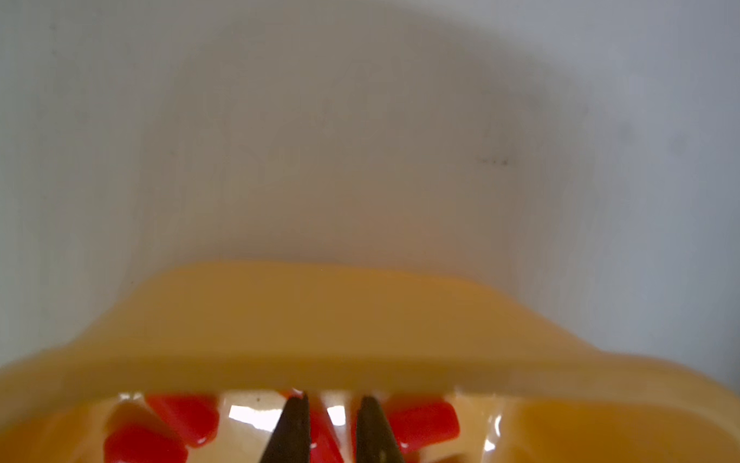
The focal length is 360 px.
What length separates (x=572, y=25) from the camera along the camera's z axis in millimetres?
114

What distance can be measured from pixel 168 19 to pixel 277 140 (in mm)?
39

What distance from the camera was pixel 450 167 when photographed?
0.12 meters

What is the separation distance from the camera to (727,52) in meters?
0.13

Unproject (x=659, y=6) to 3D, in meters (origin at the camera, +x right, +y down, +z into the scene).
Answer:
(0.089, -0.066, 0.119)

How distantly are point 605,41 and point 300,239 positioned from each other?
11.1 centimetres

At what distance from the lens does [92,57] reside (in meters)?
0.08

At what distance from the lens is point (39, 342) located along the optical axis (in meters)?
0.10

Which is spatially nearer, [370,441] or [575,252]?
[370,441]

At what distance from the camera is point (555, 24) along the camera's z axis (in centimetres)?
11.2

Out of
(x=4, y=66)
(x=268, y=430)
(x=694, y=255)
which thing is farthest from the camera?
(x=694, y=255)

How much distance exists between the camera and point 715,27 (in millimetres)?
126

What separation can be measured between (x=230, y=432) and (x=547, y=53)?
0.498ft

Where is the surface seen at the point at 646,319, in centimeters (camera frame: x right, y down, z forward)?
(10.5, 3.1, 15.4)

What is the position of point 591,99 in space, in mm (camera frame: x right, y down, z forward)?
(70, -40, 122)

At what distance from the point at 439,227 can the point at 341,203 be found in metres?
0.03

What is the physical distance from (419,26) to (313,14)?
30 mm

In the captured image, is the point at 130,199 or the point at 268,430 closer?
the point at 130,199

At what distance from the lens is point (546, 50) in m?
0.11

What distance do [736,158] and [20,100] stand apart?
0.746ft

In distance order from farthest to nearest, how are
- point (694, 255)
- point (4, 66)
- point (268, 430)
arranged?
point (694, 255)
point (268, 430)
point (4, 66)

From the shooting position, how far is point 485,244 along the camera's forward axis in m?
0.13

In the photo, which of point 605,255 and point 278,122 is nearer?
point 278,122
